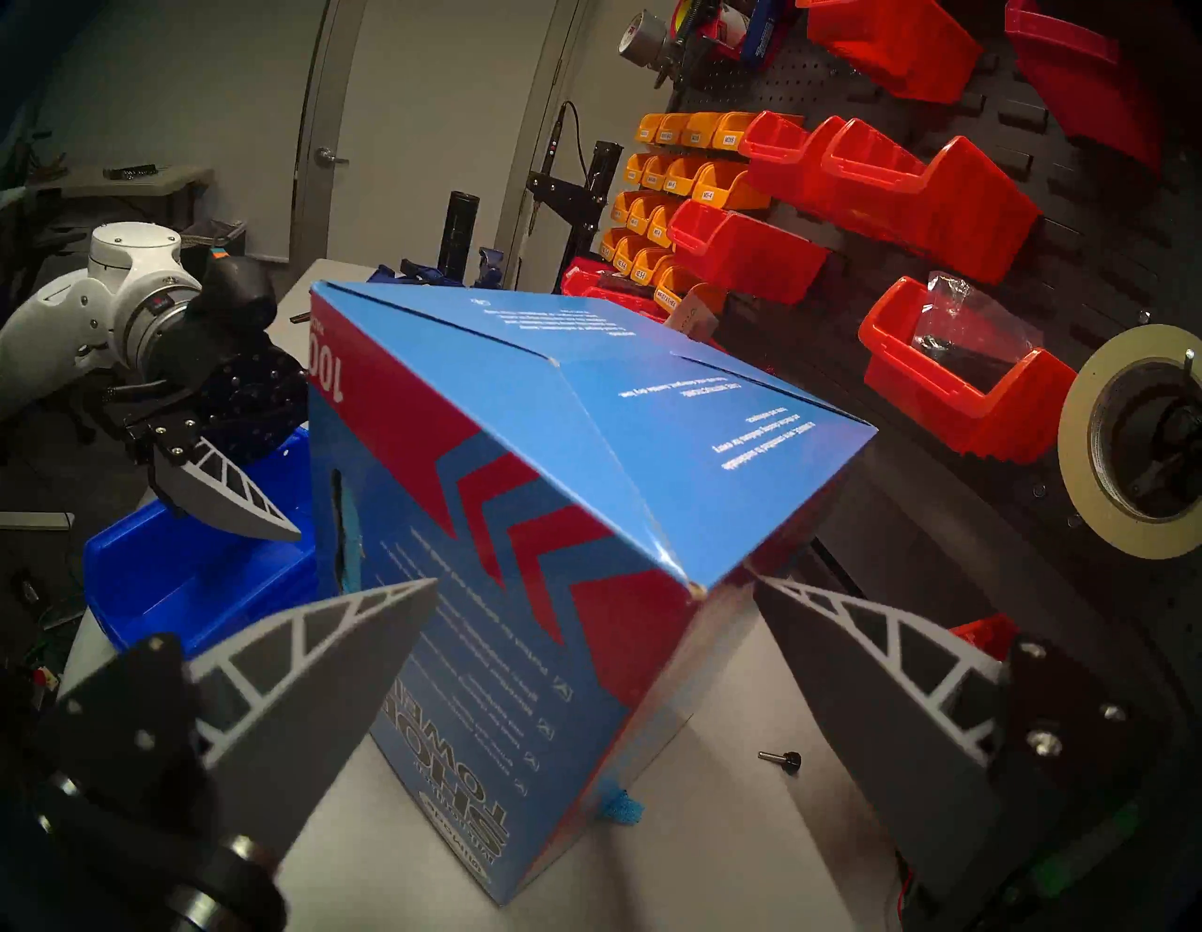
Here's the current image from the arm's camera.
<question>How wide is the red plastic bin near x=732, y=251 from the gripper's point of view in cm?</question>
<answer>7.5 centimetres.</answer>
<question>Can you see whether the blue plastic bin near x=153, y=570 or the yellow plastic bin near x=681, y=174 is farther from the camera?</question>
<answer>The yellow plastic bin.</answer>
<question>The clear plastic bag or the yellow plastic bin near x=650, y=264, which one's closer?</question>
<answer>The clear plastic bag.</answer>
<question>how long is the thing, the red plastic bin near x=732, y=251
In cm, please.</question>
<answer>17.8 centimetres.</answer>
